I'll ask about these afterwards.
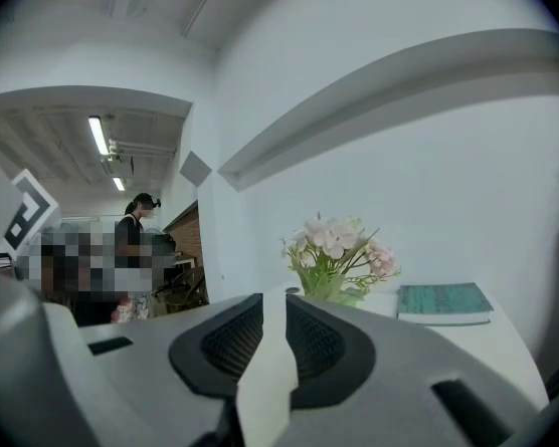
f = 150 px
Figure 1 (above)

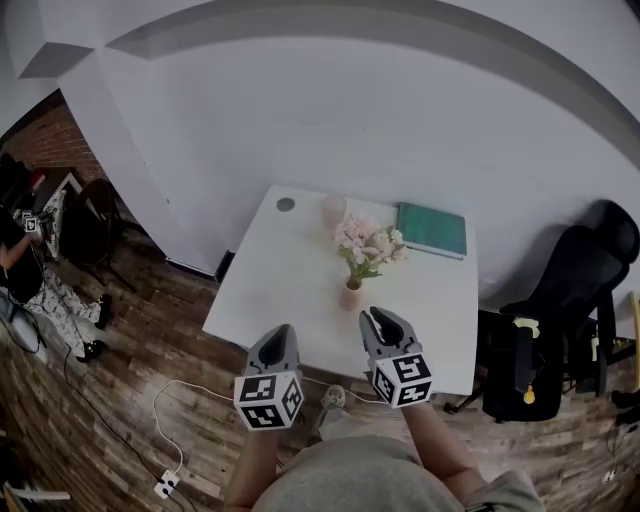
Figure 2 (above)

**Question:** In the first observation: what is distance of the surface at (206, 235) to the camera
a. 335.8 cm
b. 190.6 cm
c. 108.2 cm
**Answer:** c

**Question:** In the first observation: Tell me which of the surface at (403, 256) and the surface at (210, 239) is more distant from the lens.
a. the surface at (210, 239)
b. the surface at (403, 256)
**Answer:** a

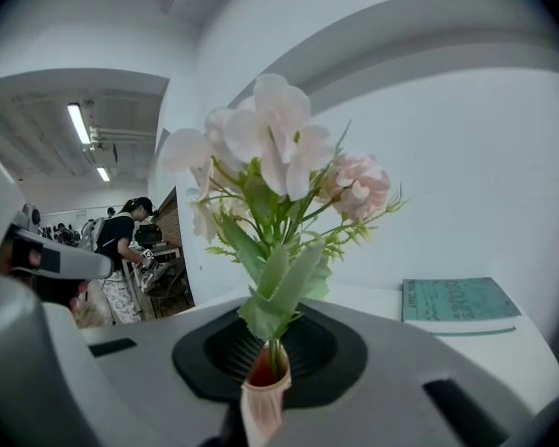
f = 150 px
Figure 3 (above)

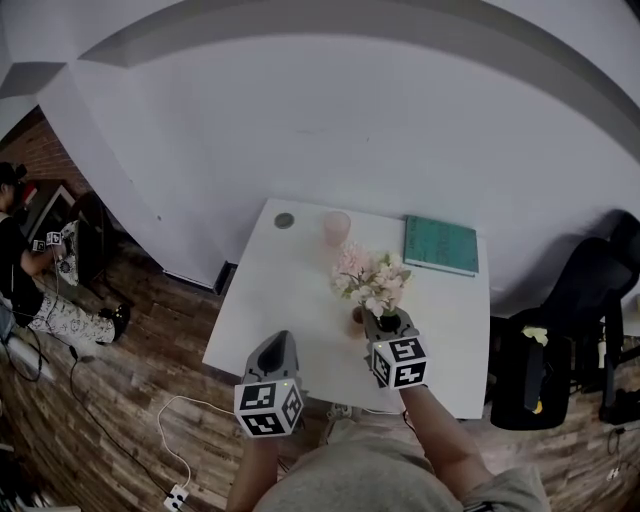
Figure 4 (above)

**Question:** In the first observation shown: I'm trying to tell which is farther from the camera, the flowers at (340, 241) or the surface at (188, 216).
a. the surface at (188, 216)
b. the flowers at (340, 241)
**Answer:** a

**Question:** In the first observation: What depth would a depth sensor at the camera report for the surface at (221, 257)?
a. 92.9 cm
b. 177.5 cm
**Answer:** a

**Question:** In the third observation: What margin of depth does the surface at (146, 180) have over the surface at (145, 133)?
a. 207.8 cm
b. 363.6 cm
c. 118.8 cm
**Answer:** a

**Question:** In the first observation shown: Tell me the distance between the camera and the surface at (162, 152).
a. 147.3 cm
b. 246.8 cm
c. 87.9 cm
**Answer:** b

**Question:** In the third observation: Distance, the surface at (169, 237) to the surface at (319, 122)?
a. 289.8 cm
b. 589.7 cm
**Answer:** a

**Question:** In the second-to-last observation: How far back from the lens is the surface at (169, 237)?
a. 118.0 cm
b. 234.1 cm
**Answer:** b

